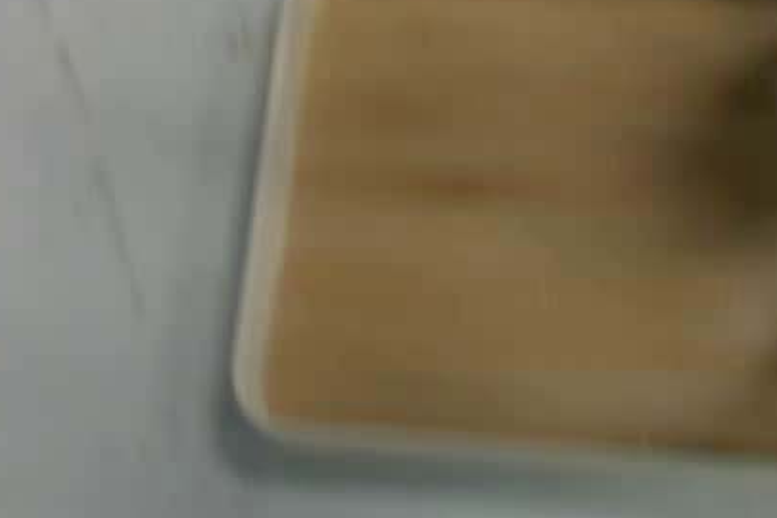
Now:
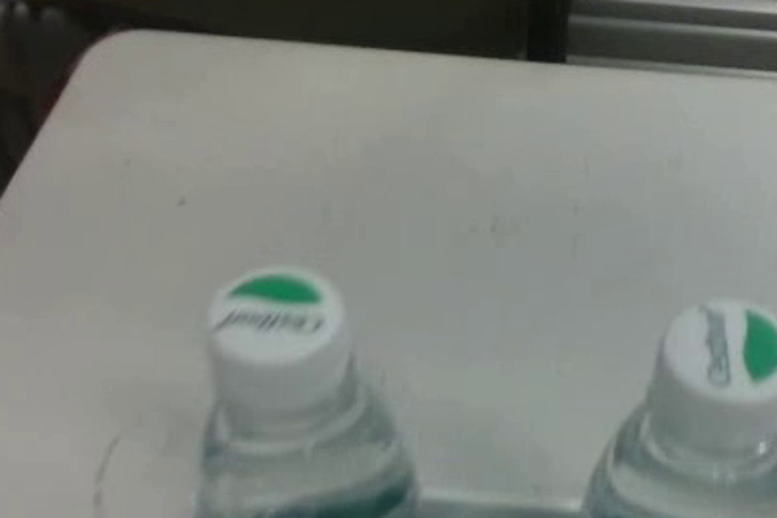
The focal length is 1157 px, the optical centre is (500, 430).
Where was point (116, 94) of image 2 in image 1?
out of view
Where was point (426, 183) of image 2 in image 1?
out of view
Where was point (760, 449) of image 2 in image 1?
out of view
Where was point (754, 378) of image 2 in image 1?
out of view
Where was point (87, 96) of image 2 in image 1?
out of view
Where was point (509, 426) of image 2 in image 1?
out of view
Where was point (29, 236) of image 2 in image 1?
out of view
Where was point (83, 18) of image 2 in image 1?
out of view
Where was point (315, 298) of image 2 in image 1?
out of view
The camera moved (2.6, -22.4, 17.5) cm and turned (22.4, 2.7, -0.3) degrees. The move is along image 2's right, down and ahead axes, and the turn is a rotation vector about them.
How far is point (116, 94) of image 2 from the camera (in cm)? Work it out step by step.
In image 1: out of view, so can't triangulate
Depth by eye ~ 61.5 cm
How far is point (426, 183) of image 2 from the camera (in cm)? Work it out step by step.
In image 1: out of view, so can't triangulate
Depth by eye ~ 57.3 cm
